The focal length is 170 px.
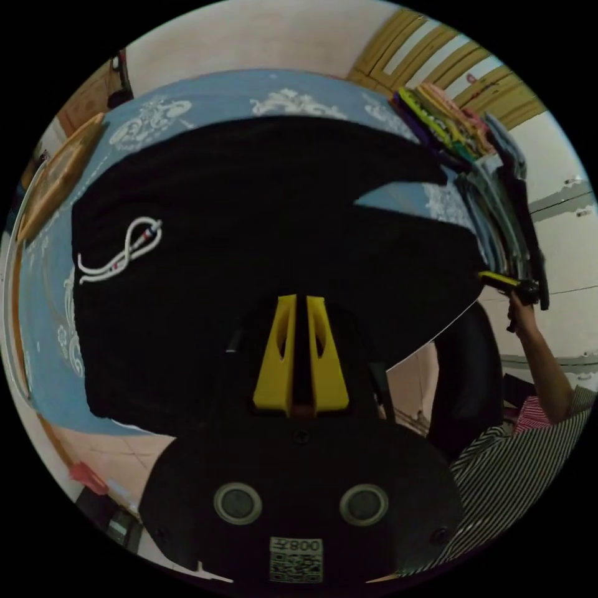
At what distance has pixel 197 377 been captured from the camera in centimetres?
17.2

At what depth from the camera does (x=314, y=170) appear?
0.771 feet

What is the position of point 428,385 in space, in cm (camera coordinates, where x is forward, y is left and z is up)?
(95.9, -89.6, -57.4)

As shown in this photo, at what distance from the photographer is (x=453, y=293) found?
0.298 metres

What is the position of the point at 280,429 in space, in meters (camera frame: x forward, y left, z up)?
(0.048, 0.007, -0.041)

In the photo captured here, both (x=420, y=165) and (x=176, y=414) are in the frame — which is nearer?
(x=176, y=414)

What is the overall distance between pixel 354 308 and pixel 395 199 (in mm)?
246

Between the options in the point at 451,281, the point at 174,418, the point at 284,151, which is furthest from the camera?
the point at 451,281

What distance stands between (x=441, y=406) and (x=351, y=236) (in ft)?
1.467

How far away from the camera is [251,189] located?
200 millimetres

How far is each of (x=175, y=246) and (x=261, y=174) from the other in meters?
0.154

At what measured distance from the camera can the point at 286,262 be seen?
20.9 centimetres

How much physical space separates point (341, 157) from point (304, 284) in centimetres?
25.9

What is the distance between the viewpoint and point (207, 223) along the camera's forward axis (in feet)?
0.588

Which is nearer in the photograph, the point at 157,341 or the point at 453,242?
the point at 157,341

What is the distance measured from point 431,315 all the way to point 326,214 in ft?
0.853

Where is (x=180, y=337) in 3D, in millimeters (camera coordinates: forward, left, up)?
(170, 139, -38)

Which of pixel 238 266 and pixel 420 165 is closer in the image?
pixel 238 266

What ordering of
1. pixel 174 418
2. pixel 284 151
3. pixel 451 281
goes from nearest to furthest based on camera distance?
pixel 174 418, pixel 284 151, pixel 451 281

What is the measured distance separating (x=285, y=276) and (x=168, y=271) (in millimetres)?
142

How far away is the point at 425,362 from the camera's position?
96.6 centimetres

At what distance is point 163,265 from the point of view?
166mm

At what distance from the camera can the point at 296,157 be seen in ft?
0.749
